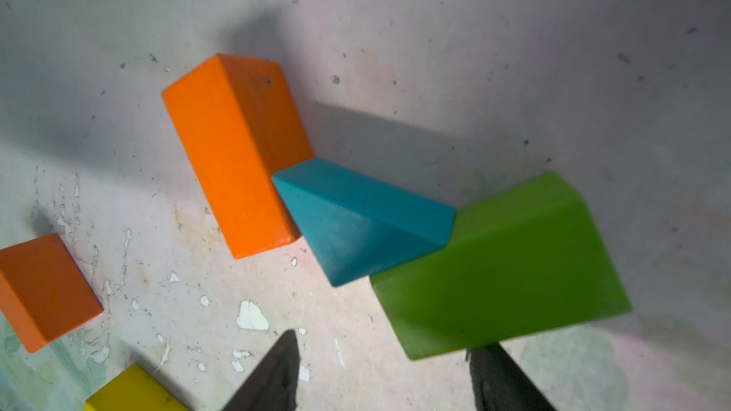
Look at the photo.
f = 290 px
The left/right displacement of the orange brick seen at (235, 151) relative to the tool tip is 5 centimeters to the left.
The remaining forward travel before the fingers are even with the teal triangle is 1 centimeter.
In gripper coordinates, the offset from the fingertips to the green brick seen at (500, 265) is 3 centimeters to the right, 3 centimeters up and 1 centimeter back.
To face the teal triangle head-on, the hand should translate 1 centimeter to the left and 4 centimeters up.
